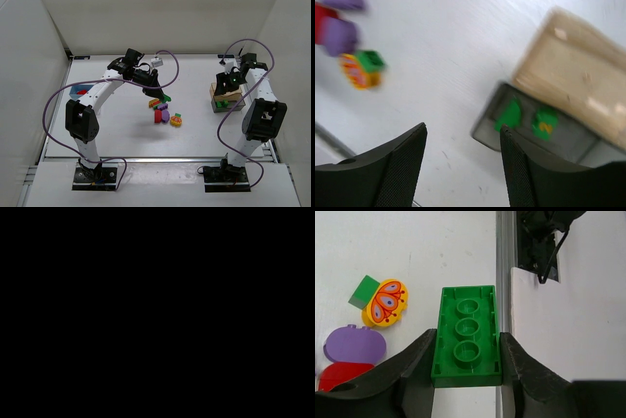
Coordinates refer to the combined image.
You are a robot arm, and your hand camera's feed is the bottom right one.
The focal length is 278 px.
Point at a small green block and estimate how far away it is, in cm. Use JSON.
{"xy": [365, 290], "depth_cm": 32.7}
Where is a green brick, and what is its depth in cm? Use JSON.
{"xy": [466, 336], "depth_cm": 14.0}
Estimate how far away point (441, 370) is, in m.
0.131
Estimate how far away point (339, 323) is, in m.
0.331
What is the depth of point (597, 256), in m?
0.686
